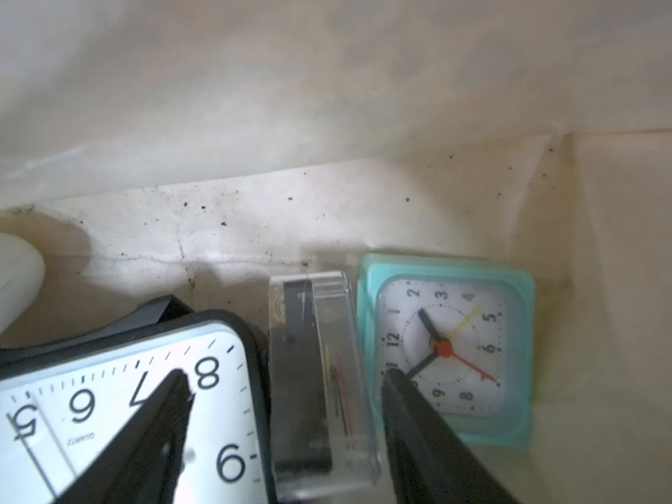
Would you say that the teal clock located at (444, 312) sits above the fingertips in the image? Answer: Yes.
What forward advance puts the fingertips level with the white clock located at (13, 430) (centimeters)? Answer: 1.3 centimeters.
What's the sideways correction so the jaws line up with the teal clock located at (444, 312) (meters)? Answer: 0.063 meters to the right.
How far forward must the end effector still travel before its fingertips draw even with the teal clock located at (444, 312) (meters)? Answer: About 0.040 meters.
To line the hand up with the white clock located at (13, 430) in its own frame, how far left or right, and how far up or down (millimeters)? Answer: Move 107 millimeters to the left and 41 millimeters down.
